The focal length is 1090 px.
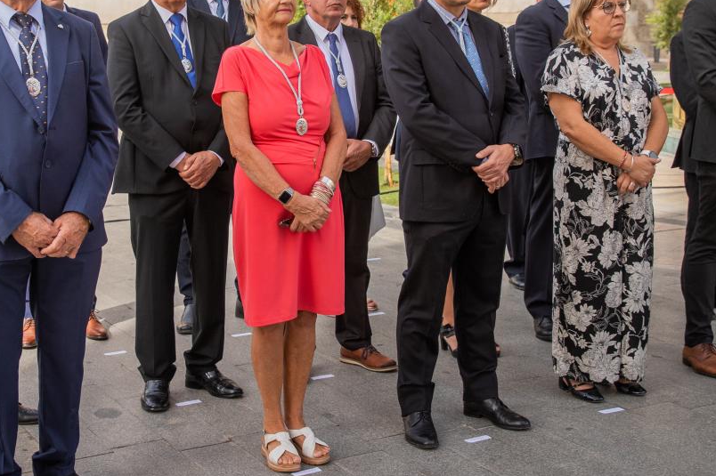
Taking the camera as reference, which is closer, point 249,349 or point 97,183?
point 97,183

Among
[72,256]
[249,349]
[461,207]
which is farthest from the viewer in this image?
[249,349]

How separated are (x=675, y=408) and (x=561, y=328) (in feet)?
2.00

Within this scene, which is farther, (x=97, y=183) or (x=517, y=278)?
(x=517, y=278)

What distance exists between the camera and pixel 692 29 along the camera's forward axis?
5.58 m

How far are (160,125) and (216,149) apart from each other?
0.28m

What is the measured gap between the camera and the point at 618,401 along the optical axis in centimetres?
519

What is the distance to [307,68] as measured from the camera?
4422mm

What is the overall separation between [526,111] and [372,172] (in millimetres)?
1237

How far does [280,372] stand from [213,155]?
1145mm

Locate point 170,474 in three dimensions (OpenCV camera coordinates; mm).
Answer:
(-731, 917, 4320)

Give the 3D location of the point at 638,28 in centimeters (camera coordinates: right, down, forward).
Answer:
(829, -622, 3224)

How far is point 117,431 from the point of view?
4.78 metres

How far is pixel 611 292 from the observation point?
16.9 ft

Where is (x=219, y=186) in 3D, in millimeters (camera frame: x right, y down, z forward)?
(-663, -248, 5211)

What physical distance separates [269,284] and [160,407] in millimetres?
1095

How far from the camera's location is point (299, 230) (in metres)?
4.30

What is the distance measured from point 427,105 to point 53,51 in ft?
5.11

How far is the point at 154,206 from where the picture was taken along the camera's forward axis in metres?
5.14

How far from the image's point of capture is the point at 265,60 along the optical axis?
4.34m

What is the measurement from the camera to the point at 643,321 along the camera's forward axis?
5.21 m

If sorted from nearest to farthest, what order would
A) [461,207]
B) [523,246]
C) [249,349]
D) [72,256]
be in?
[72,256]
[461,207]
[249,349]
[523,246]

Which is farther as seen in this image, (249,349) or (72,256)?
(249,349)
